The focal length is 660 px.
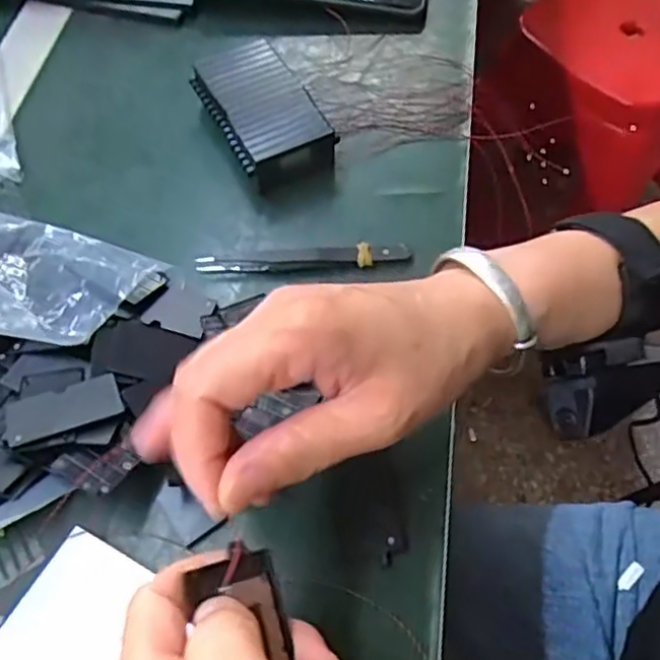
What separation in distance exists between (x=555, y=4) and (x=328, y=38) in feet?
2.11

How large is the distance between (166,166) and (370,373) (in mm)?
244

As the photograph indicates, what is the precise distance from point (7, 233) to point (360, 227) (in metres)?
0.19

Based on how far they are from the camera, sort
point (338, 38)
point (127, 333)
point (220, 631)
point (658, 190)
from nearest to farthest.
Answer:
point (220, 631), point (127, 333), point (338, 38), point (658, 190)

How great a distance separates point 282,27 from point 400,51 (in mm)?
93

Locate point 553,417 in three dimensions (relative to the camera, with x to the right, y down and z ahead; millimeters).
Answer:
(104, 41, 308)

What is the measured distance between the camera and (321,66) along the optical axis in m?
0.45

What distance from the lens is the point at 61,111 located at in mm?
439

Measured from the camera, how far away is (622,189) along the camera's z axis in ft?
3.33

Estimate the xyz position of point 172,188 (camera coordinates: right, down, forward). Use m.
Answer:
(-0.096, -0.086, 0.405)

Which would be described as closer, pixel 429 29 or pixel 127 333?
pixel 127 333

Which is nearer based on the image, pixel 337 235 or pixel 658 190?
pixel 337 235

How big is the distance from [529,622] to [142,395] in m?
0.28

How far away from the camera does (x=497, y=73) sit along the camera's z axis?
896mm

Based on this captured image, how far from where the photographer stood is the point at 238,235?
1.267 feet

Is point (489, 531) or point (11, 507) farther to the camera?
point (489, 531)

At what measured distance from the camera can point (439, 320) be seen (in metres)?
0.24

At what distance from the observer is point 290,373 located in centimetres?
21.8

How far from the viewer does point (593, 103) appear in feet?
2.88

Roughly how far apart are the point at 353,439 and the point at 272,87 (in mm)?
263

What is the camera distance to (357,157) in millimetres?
413

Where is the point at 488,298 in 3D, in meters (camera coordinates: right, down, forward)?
(0.062, -0.012, 0.258)

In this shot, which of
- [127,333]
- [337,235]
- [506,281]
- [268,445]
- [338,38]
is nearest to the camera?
[268,445]
